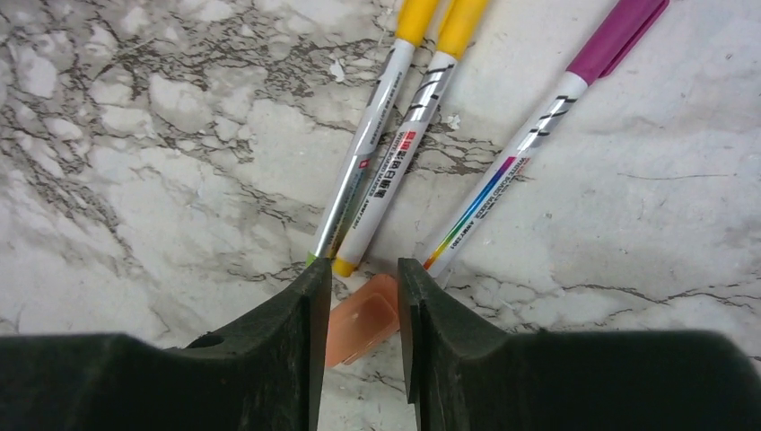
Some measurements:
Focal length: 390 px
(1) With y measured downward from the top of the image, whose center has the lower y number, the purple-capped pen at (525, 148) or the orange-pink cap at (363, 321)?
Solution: the purple-capped pen
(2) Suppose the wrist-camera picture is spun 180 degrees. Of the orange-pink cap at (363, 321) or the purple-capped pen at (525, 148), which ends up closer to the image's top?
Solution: the orange-pink cap
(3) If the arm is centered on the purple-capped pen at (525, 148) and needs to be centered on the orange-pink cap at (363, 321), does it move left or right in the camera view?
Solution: left
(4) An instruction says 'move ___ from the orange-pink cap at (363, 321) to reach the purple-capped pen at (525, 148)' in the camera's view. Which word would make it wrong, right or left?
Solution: left
